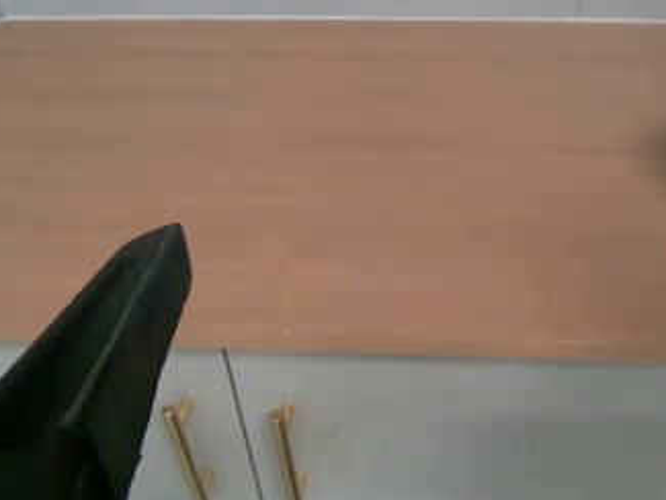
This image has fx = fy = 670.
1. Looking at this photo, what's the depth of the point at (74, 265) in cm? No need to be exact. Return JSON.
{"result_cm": 50}
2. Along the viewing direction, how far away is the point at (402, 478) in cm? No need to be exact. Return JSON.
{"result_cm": 55}
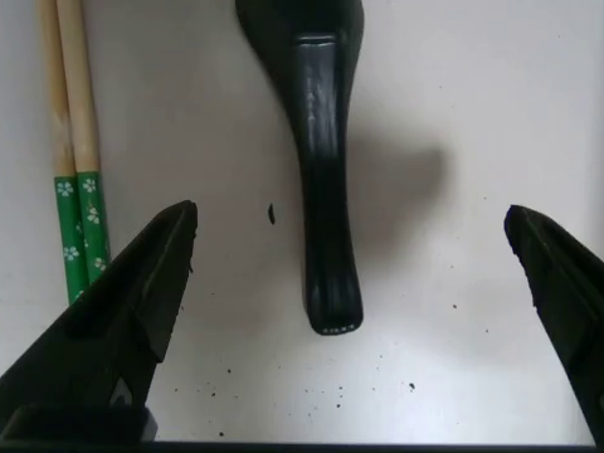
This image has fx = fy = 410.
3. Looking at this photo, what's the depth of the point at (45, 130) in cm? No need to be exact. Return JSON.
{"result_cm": 15}
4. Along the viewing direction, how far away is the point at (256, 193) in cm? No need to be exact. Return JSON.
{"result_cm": 16}
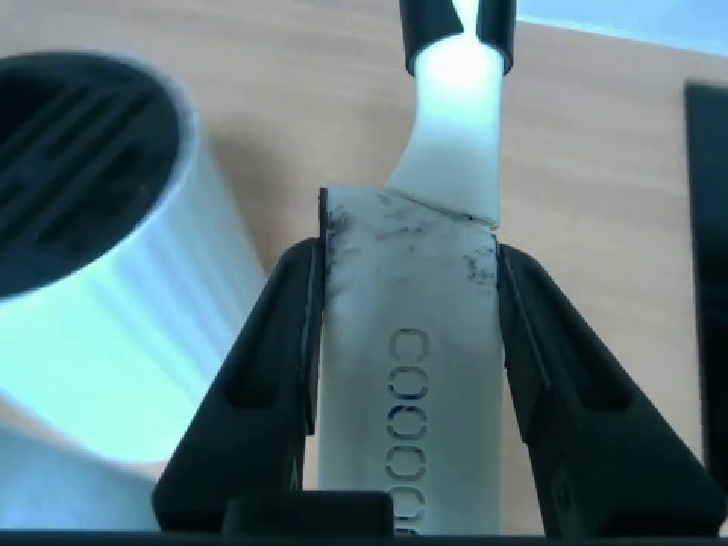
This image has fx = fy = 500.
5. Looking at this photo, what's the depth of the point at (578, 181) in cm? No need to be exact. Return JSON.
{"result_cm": 44}
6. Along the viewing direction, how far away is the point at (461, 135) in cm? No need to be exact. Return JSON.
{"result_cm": 13}
